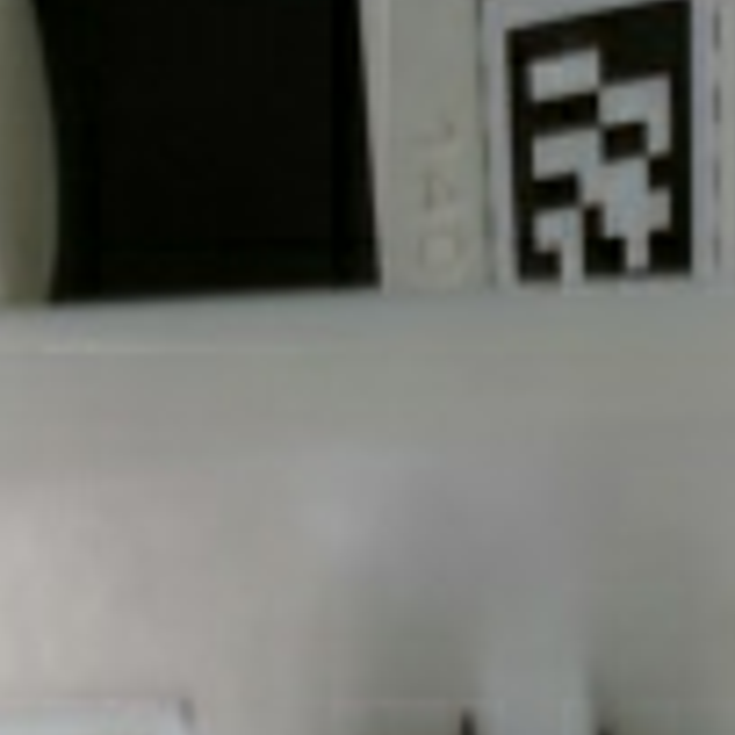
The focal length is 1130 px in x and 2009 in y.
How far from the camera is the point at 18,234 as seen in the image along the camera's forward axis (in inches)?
3.89

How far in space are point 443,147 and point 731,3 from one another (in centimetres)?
3.2

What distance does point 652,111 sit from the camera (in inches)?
4.75

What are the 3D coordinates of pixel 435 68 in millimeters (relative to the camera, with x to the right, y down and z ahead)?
(7, -18, 119)

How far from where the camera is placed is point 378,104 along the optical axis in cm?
12.1

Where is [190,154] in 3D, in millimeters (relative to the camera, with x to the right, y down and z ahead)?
(-20, -14, 134)

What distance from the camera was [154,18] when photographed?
130 mm

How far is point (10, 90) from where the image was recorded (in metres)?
0.099

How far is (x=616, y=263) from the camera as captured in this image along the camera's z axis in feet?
0.410

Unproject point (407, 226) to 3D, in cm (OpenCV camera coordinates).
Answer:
(0.4, -0.9, 12.3)

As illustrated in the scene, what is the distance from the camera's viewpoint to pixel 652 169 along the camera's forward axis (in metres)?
0.122

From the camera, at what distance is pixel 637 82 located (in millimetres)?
120

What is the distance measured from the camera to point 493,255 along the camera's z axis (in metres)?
0.124
